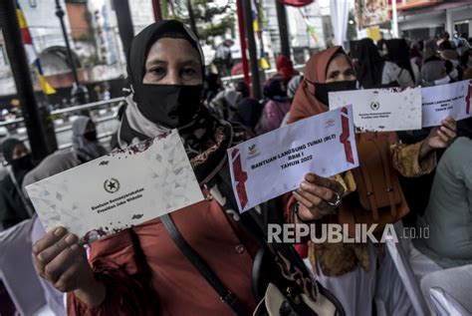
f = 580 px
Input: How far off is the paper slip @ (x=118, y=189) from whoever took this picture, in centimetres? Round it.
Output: Approximately 98 centimetres.
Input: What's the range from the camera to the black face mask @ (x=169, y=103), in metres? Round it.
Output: I'd estimate 1.17 metres.
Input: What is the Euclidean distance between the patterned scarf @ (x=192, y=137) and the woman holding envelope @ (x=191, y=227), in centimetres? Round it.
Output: Best guess: 20 centimetres.
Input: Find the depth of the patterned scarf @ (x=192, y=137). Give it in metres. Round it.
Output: Estimated at 1.23 metres.
